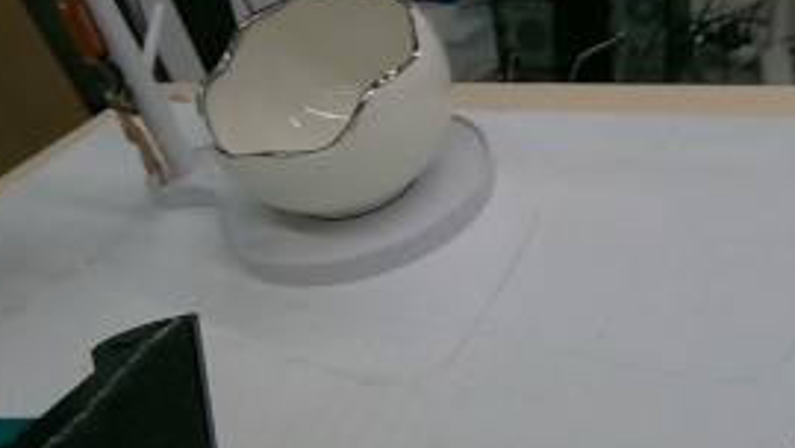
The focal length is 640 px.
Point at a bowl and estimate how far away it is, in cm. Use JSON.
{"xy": [322, 98], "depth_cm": 38.9}
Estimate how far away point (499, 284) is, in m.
0.309
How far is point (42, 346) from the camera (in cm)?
35.5
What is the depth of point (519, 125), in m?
0.421
